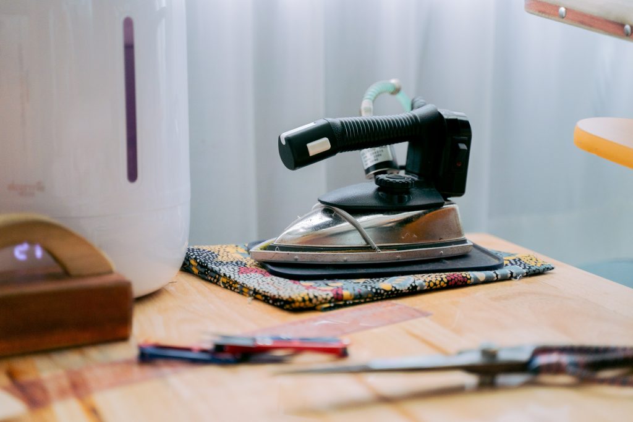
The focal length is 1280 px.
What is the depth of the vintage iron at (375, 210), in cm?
113.5
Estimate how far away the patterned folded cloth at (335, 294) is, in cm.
108.5
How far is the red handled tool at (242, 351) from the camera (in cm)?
95.3
